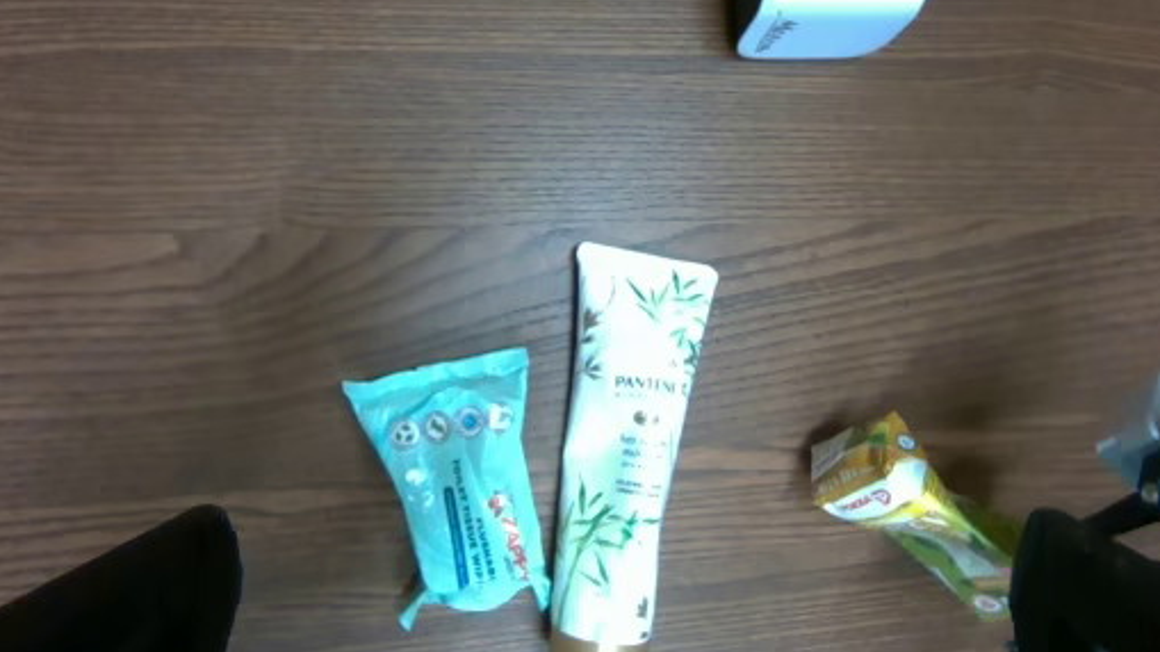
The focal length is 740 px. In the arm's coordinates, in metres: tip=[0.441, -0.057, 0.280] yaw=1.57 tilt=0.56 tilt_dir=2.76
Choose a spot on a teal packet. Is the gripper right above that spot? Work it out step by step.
Teal packet: at (440, 411)
Where the gripper would land: (483, 389)
Error right in the image ≈ -0.020 m
Error up in the image ≈ -0.010 m
Image right, in the arm's axes = (cos(yaw), sin(yaw)) = (cos(1.57), sin(1.57)) = (0.001, 1.000)
Image up, in the arm's axes = (-sin(yaw), cos(yaw)) = (-1.000, 0.001)
Move = error right * image right + error up * image up = -0.020 * (0.001, 1.000) + (-0.010) * (-1.000, 0.001) = (0.010, -0.020) m
New position = tip + move = (0.441, -0.057) + (0.010, -0.020) = (0.451, -0.077) m
Length of the move = sqrt(0.010^2 + (-0.020)^2) = 0.022 m
Lined up (within 0.02 m)? 0.022 >= 0.02, so no
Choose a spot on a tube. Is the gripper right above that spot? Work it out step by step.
Tube: at (643, 292)
Where the gripper would land: (483, 389)
Error right in the image ≈ 0.078 m
Error up in the image ≈ 0.048 m
Image right, in the arm's axes = (cos(yaw), sin(yaw)) = (cos(1.57), sin(1.57)) = (0.001, 1.000)
Image up, in the arm's axes = (-sin(yaw), cos(yaw)) = (-1.000, 0.001)
Move = error right * image right + error up * image up = 0.078 * (0.001, 1.000) + 0.048 * (-1.000, 0.001) = (-0.048, 0.078) m
New position = tip + move = (0.441, -0.057) + (-0.048, 0.078) = (0.393, 0.021) m
Length of the move = sqrt((-0.048)^2 + 0.078^2) = 0.092 m
Lined up (within 0.02 m)? 0.092 >= 0.02, so no
